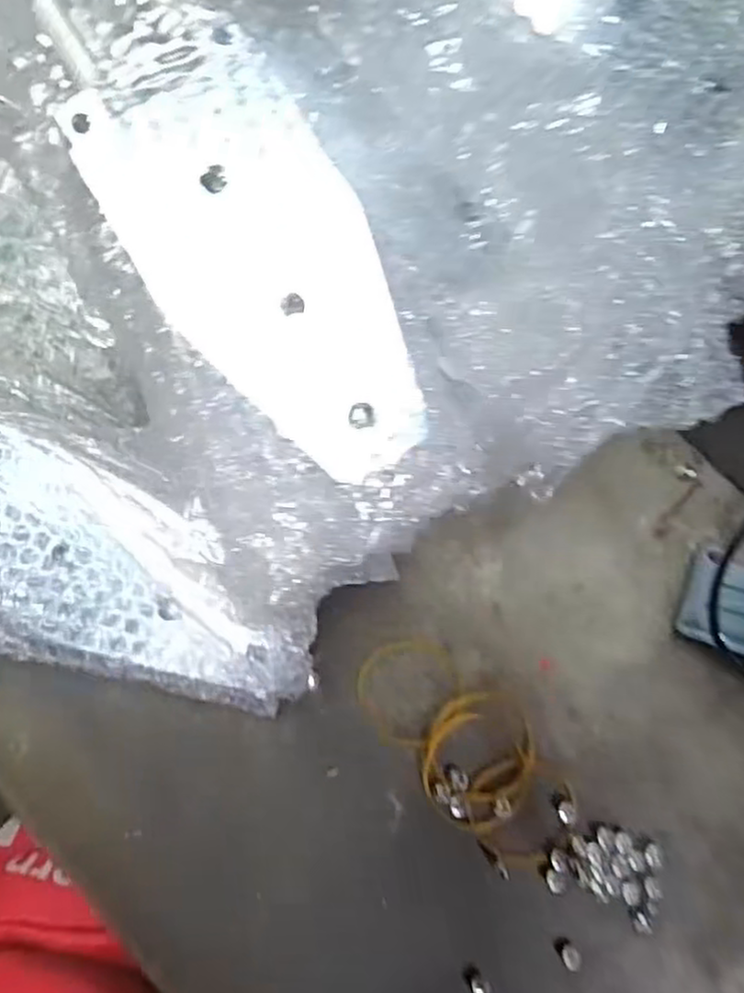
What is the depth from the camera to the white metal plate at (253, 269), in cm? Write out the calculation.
Opposite edges: (47, 0), (331, 476)
Real size across the view ≈ 15.3 cm
Apparent size = √((331 − 47)² + (476 − 0)²) = 554 px
Focal length ≈ 730 px
Depth = focal length × real size ÷ apparent size = 730 × 15.3 ÷ 554 = 20.2 cm
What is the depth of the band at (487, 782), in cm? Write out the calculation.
Opposite edges: (477, 689), (477, 835)
Real size across the view ≈ 7.3 cm
Apparent size = 835 − 689 = 146 px
Depth = focal length × real size ÷ apparent size = 730 × 7.3 ÷ 146 = 36.5 cm
